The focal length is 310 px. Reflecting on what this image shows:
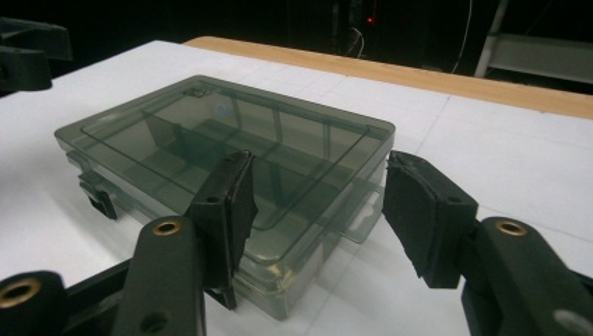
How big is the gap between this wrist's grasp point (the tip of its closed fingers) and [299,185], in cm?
6.8

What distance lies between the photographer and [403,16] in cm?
153.3

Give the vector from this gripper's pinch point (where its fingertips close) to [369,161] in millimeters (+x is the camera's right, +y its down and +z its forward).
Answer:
(34, -10, 63)

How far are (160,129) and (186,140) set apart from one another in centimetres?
3.4

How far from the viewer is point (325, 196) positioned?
150mm

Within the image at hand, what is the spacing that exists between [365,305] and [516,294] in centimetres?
11.6

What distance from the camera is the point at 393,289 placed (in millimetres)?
162

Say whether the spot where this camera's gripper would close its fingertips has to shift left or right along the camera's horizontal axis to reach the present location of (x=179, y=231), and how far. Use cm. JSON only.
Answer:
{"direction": "left", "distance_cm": 3.5}

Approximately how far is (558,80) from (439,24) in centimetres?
55.3

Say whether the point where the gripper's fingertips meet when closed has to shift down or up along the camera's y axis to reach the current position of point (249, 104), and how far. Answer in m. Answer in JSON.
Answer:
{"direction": "up", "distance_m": 0.062}

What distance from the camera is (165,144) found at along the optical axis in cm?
26.5

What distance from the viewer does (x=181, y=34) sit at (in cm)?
114.2

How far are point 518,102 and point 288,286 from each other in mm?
335

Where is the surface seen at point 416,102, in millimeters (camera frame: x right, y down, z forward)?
(123, -66, 310)

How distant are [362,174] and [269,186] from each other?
64mm

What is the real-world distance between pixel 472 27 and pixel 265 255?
1.599 metres

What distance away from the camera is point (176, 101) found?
0.262m

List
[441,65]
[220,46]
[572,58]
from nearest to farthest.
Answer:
[220,46] → [572,58] → [441,65]

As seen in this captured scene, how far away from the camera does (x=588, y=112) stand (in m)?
0.303

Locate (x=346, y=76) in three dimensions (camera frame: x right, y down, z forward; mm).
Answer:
(62, -112, 372)

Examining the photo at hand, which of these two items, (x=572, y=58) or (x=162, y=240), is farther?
(x=572, y=58)

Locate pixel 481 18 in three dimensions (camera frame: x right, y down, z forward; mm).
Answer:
(801, -642, 1300)

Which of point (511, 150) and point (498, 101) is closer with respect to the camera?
point (511, 150)

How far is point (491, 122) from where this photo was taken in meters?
0.272

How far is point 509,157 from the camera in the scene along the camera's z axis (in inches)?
9.25

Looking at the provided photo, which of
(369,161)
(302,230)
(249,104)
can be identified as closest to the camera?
(302,230)

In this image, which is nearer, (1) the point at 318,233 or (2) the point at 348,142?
(1) the point at 318,233
